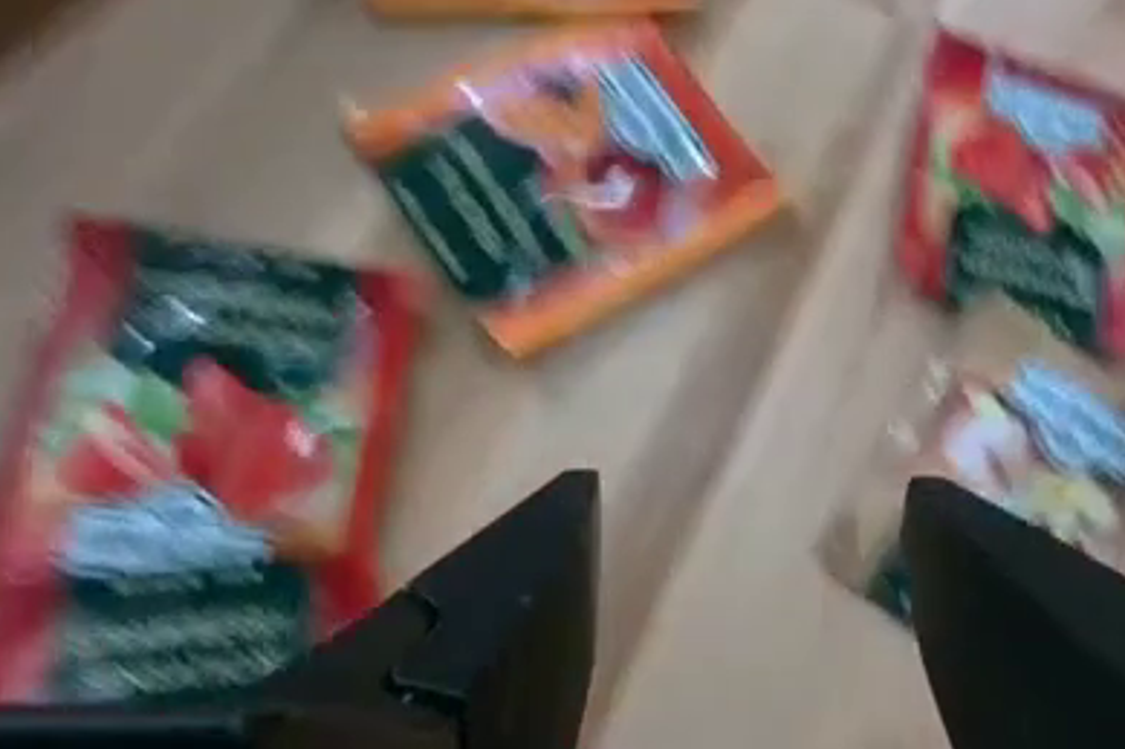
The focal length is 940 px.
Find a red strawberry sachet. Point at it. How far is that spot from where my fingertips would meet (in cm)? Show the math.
Where the fingertips would meet: at (773, 526), depth: about 11.0 cm
Red strawberry sachet: at (174, 550), depth: about 16.2 cm
Ahead = object depth - fingertip depth = 16.2 - 11.0 = 5.2 cm
Right of the fingertips: about -9.9 cm
Down from the fingertips: about 1.4 cm
Total distance = sqrt(ahead^2 + right^2 + down^2) = sqrt(5.2^2 + (-9.9)^2 + 1.4^2) = 11.3 cm
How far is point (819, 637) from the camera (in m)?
0.19
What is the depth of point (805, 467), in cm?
19.9
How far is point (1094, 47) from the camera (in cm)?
25.6
